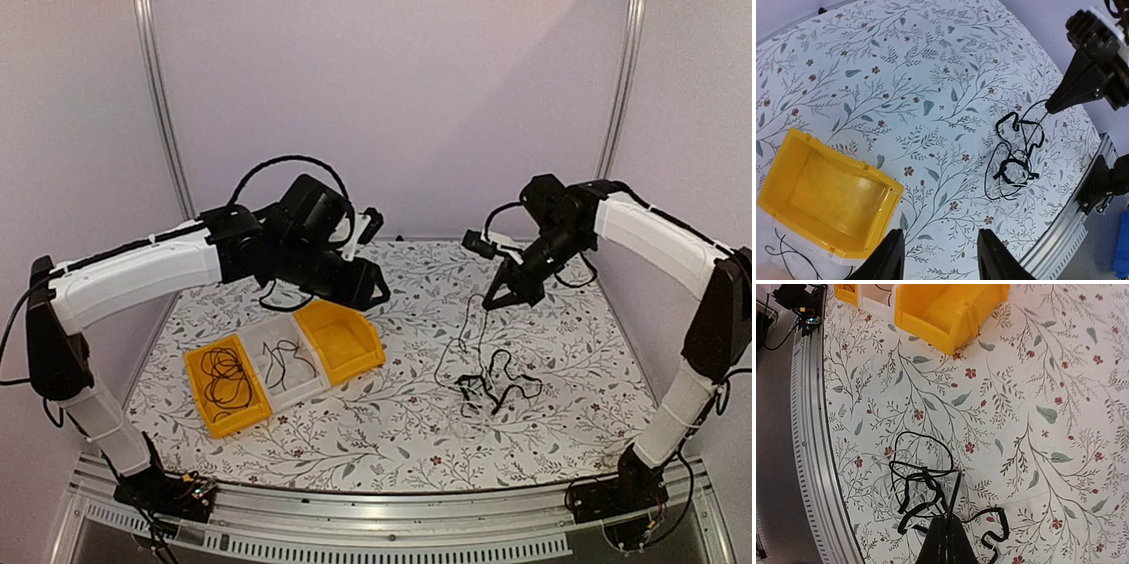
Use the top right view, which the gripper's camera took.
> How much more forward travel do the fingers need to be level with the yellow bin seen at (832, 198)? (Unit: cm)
Around 14.0cm forward.
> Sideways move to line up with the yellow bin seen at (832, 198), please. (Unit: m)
Maybe 0.171m to the left.
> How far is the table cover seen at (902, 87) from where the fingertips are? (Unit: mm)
Distance is 309mm.
